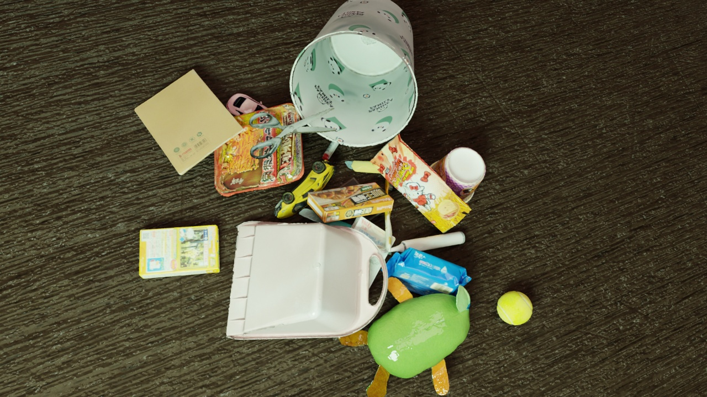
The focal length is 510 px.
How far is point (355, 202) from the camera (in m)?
0.964
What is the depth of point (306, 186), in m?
0.978
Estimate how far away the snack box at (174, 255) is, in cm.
94.2
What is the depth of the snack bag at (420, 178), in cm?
100.6
